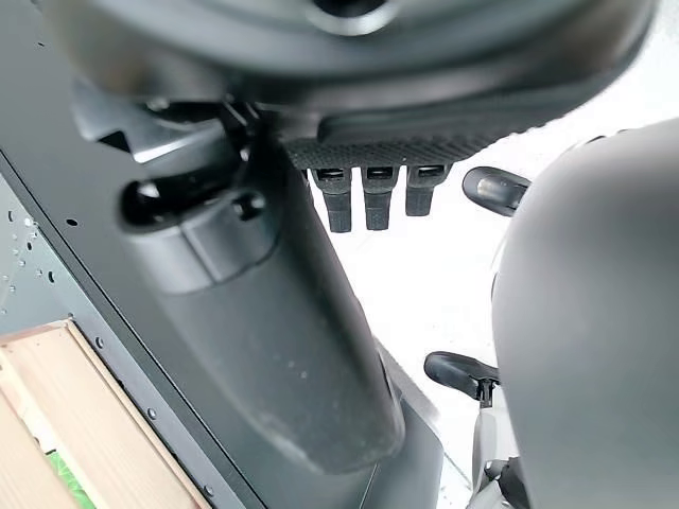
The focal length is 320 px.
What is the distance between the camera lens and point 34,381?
0.953 feet

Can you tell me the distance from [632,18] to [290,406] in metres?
0.094

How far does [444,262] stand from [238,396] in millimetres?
584

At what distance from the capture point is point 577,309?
62mm

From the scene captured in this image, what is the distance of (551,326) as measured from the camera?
2.59 inches

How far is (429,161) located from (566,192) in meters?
0.032

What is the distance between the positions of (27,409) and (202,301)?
13.57 inches

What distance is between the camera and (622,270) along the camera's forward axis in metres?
0.058

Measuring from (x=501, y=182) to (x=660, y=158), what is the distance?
1.824ft

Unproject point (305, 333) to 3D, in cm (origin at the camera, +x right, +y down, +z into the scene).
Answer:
(-0.8, 1.5, 7.2)

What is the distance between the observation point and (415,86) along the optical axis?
0.158ft

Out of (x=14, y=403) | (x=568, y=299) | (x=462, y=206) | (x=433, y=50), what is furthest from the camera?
(x=462, y=206)

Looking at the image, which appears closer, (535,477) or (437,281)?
(535,477)

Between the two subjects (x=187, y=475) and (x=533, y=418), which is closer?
(x=533, y=418)

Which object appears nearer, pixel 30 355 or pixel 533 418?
pixel 533 418

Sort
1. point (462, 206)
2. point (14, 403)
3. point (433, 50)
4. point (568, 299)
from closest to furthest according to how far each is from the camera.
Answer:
point (433, 50)
point (568, 299)
point (14, 403)
point (462, 206)

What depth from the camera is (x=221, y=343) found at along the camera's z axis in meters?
0.065

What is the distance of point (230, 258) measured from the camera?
5.7 cm

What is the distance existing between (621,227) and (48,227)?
0.476 meters

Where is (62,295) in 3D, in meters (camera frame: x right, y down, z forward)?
(-0.293, 0.032, 0.341)

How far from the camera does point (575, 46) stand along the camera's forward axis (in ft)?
0.145

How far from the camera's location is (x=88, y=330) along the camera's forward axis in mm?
333

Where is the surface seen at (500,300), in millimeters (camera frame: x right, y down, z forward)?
(39, 9, 77)
